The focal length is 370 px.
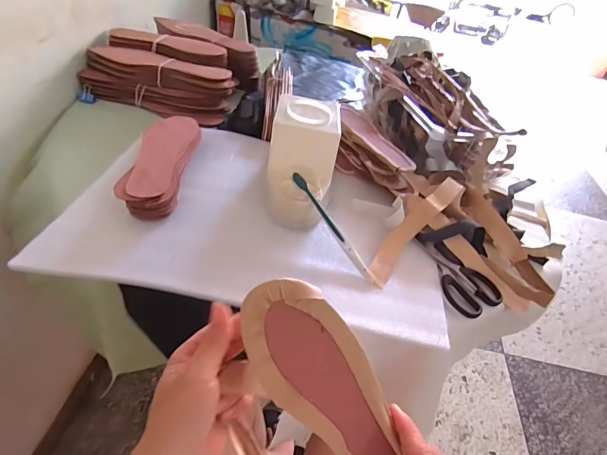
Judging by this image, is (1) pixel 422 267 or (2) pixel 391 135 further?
(2) pixel 391 135

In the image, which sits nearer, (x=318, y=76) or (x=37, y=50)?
(x=37, y=50)

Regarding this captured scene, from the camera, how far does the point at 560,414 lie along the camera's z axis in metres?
1.107

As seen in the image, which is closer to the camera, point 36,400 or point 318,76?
point 36,400

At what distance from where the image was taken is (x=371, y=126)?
68.9 cm

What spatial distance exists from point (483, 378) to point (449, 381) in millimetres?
127

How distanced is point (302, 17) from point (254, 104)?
739mm

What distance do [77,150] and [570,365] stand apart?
1575 mm

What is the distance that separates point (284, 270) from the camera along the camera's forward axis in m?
0.463

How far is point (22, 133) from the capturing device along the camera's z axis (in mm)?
654

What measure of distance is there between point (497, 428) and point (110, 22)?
142.9cm

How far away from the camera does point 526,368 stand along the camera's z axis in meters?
1.213

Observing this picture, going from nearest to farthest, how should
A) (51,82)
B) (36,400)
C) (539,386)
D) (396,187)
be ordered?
1. (396,187)
2. (51,82)
3. (36,400)
4. (539,386)

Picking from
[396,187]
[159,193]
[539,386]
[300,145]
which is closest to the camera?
[159,193]

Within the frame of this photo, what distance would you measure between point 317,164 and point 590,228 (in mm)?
2000

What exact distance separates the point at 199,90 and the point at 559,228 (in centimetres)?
190.9

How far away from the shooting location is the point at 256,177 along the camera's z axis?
58.3 centimetres

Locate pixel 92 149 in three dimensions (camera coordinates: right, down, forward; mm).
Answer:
(-340, -126, 638)

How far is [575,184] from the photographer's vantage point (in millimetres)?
2159

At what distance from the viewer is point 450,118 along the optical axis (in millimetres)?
673

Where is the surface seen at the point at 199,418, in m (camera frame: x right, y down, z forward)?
(-0.074, 0.136, 0.265)

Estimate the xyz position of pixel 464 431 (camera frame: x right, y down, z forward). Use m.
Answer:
(0.469, 0.594, 1.031)

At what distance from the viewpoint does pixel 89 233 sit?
47.5 cm
